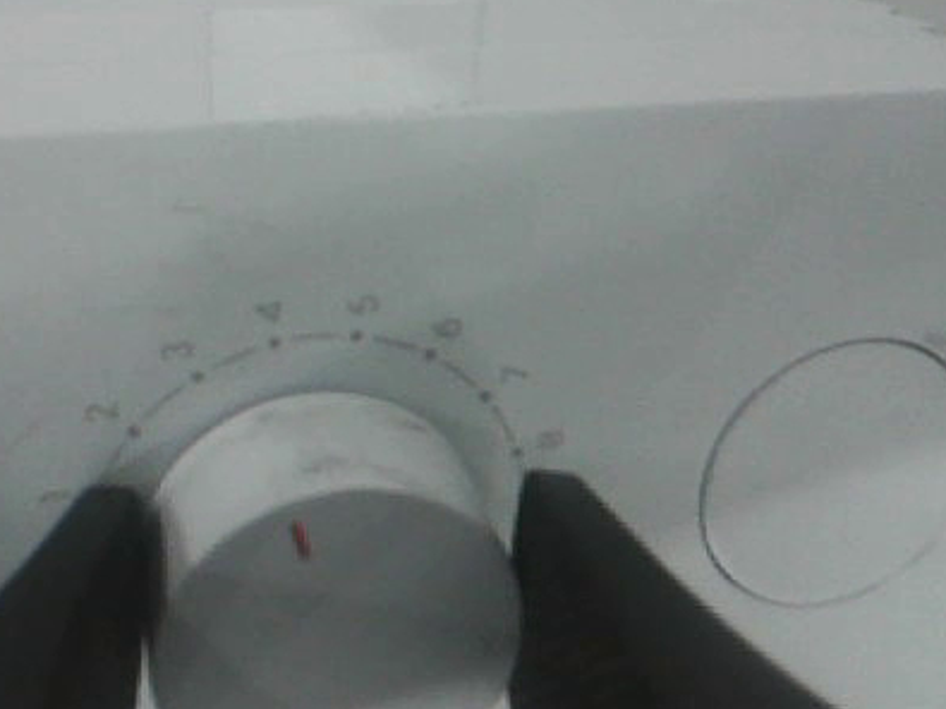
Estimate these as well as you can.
how much left or right till im lined up with the round button
(1) left by 60 mm
(2) right by 60 mm
(2) right by 60 mm
How much reach is still needed along the approach axis to get level with the round button, in mm?
18 mm
